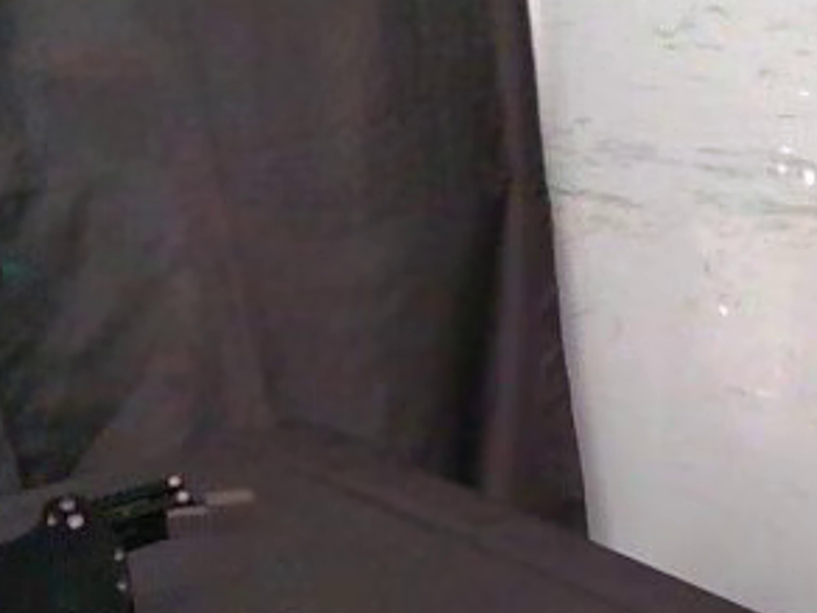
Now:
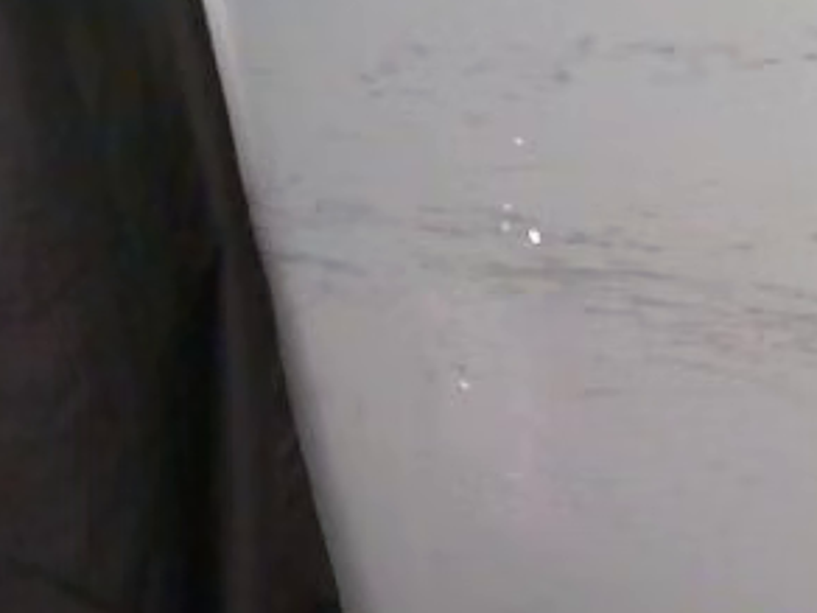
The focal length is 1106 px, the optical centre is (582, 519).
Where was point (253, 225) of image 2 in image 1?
[540, 161]
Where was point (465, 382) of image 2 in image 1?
[726, 307]
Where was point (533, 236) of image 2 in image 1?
[808, 178]
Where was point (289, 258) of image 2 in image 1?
[569, 192]
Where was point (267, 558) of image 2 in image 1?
[524, 457]
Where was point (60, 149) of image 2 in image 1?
[401, 86]
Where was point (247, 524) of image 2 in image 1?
[511, 426]
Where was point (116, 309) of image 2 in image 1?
[428, 226]
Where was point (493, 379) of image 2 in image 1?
[753, 305]
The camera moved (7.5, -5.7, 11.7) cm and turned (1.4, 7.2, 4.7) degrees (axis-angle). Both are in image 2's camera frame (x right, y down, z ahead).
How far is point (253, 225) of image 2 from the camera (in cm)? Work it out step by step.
Same point in image 1: (540, 161)
Lens distortion: small
With the camera's turn undone = (540, 161) rotated by (-1.4, -7.2, -4.7) degrees = (372, 196)
Parallax in x = 372 − 253 = 119 px
Pixels from centre = 372 − 582 = -210 px
Depth = (focal length × move right − pixels from centre × move ahead) / parallax = (1106 × 7.5 − (-210) × 11.7) / 119 = (8295 − (-2457)) / 119 = 10752 / 119 = 90.4 cm
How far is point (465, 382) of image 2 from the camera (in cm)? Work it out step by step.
Same point in image 1: (726, 307)
Lens distortion: small
With the camera's turn undone = (726, 307) rotated by (-1.4, -7.2, -4.7) degrees = (570, 331)
Parallax in x = 570 − 465 = 105 px
Pixels from centre = 570 − 582 = -12 px
Depth = (focal length × move right − pixels from centre × move ahead) / parallax = (1106 × 7.5 − (-12) × 11.7) / 105 = (8295 − (-140.4)) / 105 = 8435.4 / 105 = 80.3 cm
